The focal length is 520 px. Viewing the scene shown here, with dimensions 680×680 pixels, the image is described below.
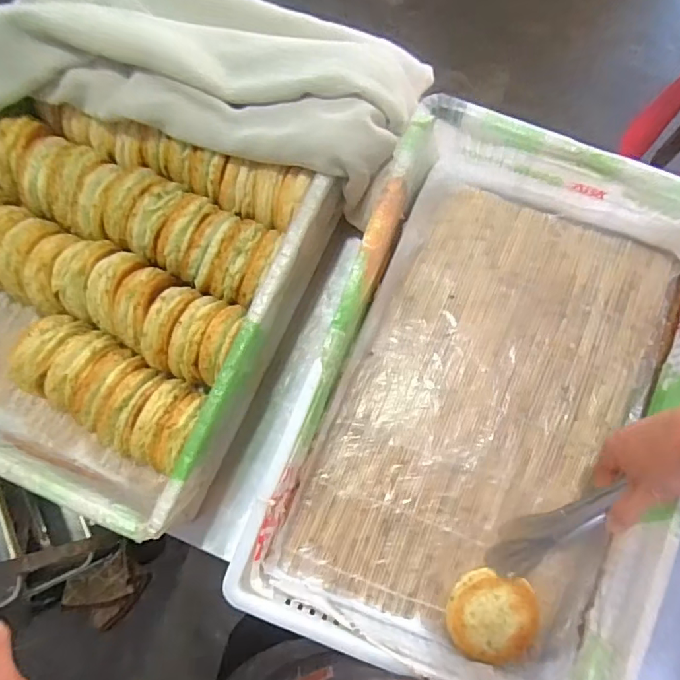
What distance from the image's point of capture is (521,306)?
0.66 metres

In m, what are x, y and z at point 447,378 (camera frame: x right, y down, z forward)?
(0.137, 0.050, 0.646)

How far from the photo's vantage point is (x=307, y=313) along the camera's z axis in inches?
27.50

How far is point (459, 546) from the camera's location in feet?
1.97

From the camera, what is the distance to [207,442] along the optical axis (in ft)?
1.83

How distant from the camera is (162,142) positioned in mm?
643

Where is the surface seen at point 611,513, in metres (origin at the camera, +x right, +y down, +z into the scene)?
(0.260, 0.167, 0.469)

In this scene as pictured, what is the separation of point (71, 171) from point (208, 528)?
1.476 feet

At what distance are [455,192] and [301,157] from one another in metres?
0.22

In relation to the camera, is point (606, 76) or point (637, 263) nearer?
point (637, 263)

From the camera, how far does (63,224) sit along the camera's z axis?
0.66 m

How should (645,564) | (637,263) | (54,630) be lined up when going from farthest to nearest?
(54,630)
(637,263)
(645,564)

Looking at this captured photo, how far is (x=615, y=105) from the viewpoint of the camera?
1693 millimetres

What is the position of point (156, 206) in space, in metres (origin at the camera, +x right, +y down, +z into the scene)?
(-0.205, -0.148, 0.620)

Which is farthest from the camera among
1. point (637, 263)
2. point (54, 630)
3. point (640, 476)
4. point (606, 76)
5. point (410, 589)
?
point (606, 76)

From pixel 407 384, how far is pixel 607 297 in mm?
281

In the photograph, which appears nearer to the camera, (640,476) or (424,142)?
(640,476)

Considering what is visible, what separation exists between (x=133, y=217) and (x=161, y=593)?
114.7 cm

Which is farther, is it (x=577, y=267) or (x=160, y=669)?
(x=160, y=669)

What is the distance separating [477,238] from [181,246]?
1.201 feet

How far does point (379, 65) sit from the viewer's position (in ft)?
1.92

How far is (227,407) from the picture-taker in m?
0.58

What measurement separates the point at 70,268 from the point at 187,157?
0.18 m
